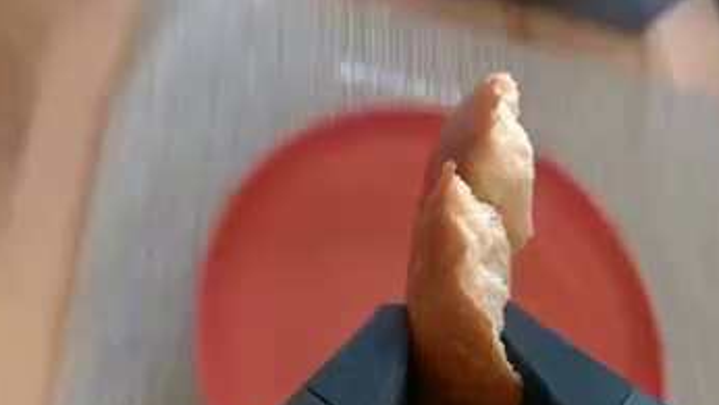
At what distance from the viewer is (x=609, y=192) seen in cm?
36.2

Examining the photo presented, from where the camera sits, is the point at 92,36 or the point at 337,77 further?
the point at 337,77

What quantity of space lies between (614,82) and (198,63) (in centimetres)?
24.6

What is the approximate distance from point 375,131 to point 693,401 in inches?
8.00

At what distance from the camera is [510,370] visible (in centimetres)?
8.2

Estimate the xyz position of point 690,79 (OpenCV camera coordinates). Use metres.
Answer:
(0.216, -0.080, 0.431)

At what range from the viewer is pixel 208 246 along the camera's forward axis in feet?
0.84

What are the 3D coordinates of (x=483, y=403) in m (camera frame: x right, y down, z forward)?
(0.015, 0.025, 0.082)

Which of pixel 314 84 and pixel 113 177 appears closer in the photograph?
pixel 113 177

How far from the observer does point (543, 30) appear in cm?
40.2

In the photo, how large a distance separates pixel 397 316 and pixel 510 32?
1.071ft

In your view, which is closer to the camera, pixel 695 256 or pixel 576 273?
pixel 576 273

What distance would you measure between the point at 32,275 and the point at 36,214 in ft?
0.08

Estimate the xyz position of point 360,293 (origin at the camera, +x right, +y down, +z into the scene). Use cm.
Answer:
(0.1, 3.8, 28.0)

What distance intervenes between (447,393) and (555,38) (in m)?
0.36

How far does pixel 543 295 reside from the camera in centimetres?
30.1

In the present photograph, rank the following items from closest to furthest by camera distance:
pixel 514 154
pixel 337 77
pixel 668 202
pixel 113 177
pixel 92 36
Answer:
pixel 514 154 → pixel 113 177 → pixel 92 36 → pixel 337 77 → pixel 668 202

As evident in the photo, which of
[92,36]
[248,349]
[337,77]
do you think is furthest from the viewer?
[337,77]

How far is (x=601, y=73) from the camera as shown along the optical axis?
0.40 metres

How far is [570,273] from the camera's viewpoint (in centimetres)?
30.4

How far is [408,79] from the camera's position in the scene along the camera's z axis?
0.35m

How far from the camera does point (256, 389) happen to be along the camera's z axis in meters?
0.24

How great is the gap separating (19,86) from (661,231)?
1.058 ft
